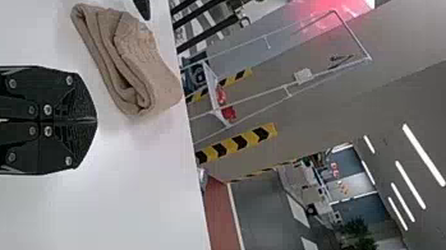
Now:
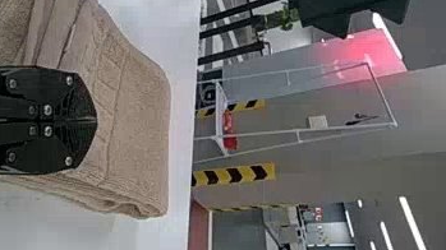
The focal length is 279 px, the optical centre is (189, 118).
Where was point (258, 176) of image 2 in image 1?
[261, 137]
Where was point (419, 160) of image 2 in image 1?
[400, 84]
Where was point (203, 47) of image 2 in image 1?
[184, 34]
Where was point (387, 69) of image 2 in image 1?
[357, 11]
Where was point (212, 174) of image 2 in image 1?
[220, 146]
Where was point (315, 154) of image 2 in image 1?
[306, 104]
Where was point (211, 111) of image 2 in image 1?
[205, 91]
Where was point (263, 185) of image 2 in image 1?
[269, 144]
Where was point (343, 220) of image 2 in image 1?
[361, 170]
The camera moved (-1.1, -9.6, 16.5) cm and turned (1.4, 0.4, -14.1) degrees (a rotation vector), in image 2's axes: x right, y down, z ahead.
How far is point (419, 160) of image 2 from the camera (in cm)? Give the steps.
Same point in image 1: (400, 84)
Lens distortion: small
Corrected for the turn = (400, 84) rotated by (-1.4, -0.4, 14.1) degrees = (398, 143)
Disparity in x = 398 − 419 = -21 px
Pixels from centre = 398 − 189 = 209 px
Depth = (focal length × move right − pixels from centre × move ahead) ÷ disparity = (279 × (-1.1) − 209 × 16.5) ÷ (-21) = (-306.9 − 3448.5) ÷ (-21) = -3755.4 ÷ (-21) = 178.8 cm
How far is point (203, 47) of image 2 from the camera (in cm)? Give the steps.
Same point in image 1: (184, 34)
Lens distortion: small
Corrected for the turn = (184, 34) rotated by (-1.4, -0.4, 14.1) degrees = (202, 42)
Disparity in y = 42 − 47 = -5 px, too small to triangulate
Estimated depth ≈ 390.9 cm
